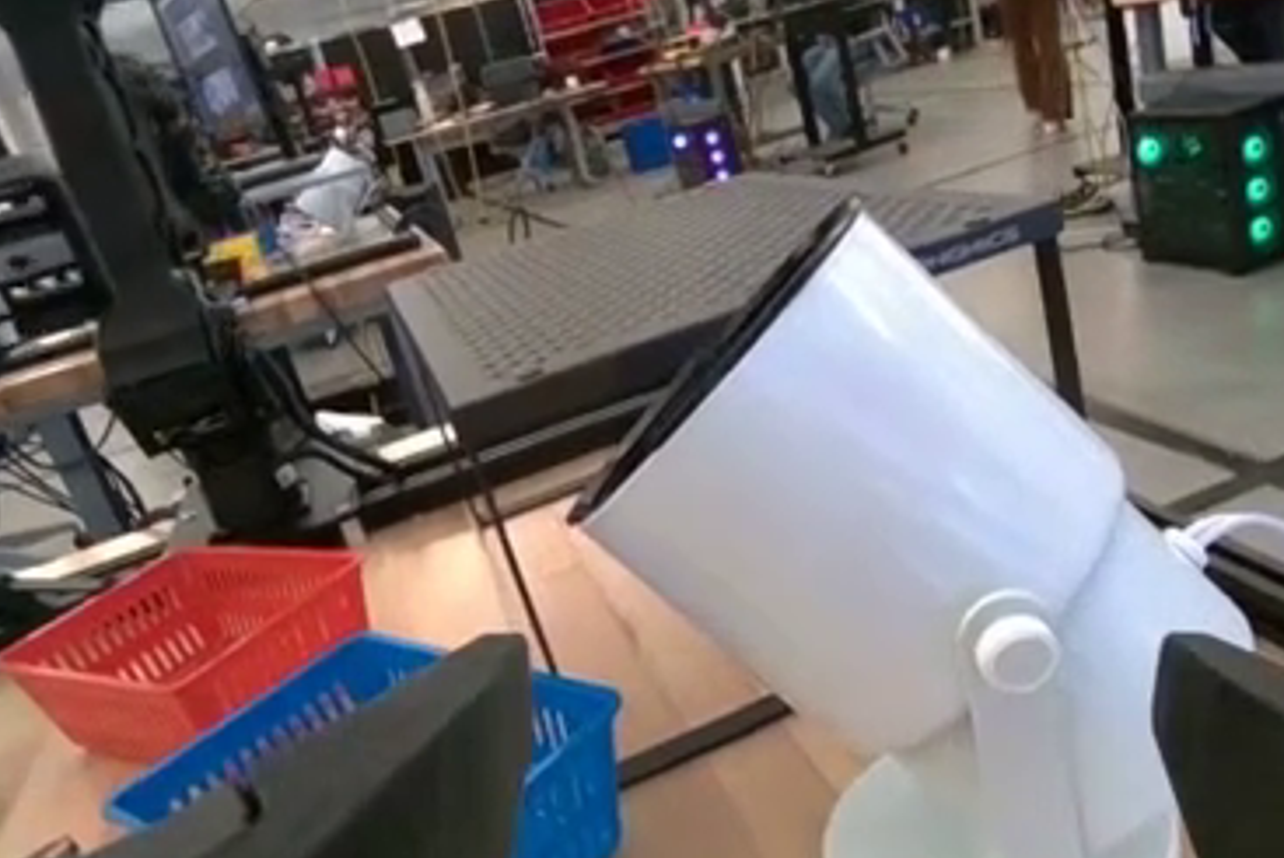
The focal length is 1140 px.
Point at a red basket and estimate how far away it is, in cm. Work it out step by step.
Pixel: (253, 639)
Endpoints: (53, 722), (335, 553)
Span in the image = sqrt((335 - 53)^2 + (722 - 553)^2) = 329 px
True span ≈ 14.7 cm
Depth = focal length * true span / span in the image = 1140 * 14.7 / 329 = 50.9 cm
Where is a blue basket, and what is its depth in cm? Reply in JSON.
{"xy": [572, 817], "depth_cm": 35.3}
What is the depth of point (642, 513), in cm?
25.3
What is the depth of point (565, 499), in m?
0.704
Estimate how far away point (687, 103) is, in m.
4.557
